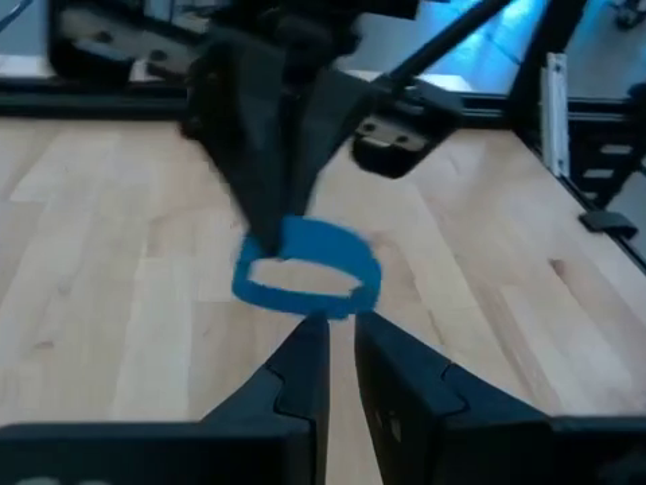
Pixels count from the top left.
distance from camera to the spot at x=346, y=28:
19.1 centimeters
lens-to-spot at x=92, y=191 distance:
40.9 centimeters
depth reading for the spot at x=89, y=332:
30.0 centimeters
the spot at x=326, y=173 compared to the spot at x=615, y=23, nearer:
the spot at x=326, y=173
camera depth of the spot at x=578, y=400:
31.6 centimeters
